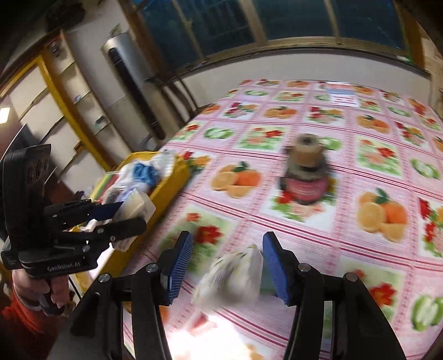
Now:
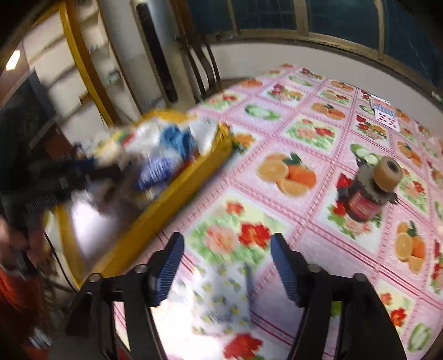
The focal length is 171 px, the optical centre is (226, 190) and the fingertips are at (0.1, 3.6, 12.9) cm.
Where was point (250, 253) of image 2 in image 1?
[204, 249]
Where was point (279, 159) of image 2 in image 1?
[229, 169]
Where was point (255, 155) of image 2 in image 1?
[210, 171]
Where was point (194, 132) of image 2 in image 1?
[157, 164]
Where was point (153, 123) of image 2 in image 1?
[130, 164]
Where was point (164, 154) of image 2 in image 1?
[135, 187]
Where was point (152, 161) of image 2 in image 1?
[127, 193]
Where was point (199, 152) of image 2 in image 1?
[161, 179]
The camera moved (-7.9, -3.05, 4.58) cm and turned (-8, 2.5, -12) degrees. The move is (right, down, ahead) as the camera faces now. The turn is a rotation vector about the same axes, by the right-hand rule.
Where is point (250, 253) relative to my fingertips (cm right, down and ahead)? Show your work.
Match in image 1: (204, 249)
Lens distortion: small
With the camera's turn undone = (204, 249) rotated by (8, -2.5, 12) degrees = (188, 217)
Disparity in x = 188 − 250 = -62 px
Pixels from centre = 188 − 226 = -38 px
Depth = (focal length × move right − pixels from centre × move ahead) ÷ disparity = (171 × (-7.9) − (-38) × 4.58) ÷ (-62) = (-1350.9 − (-174.04)) ÷ (-62) = -1176.86 ÷ (-62) = 19.0 cm
Right of the camera ≈ 2.9 cm
Down from the camera ≈ 7.4 cm
Offset = (right, down, depth) − fingertips = (2.9, 7.4, 19.0) − (0.1, 3.6, 12.9) = (2.8, 3.8, 6.1) cm
Between the fingers? no
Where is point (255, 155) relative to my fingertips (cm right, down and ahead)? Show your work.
Match in image 1: (210, 171)
Lens distortion: small
With the camera's turn undone = (210, 171) rotated by (8, -2.5, 12) degrees = (209, 142)
Disparity in x = 209 − 255 = -46 px
Pixels from centre = 209 − 226 = -17 px
Depth = (focal length × move right − pixels from centre × move ahead) ÷ disparity = (171 × (-7.9) − (-17) × 4.58) ÷ (-46) = (-1350.9 − (-77.86)) ÷ (-46) = -1273.04 ÷ (-46) = 27.7 cm
Right of the camera ≈ 4.9 cm
Down from the camera ≈ -5.8 cm
Offset = (right, down, depth) − fingertips = (4.9, -5.8, 27.7) − (0.1, 3.6, 12.9) = (4.8, -9.4, 14.8) cm
Between the fingers? no
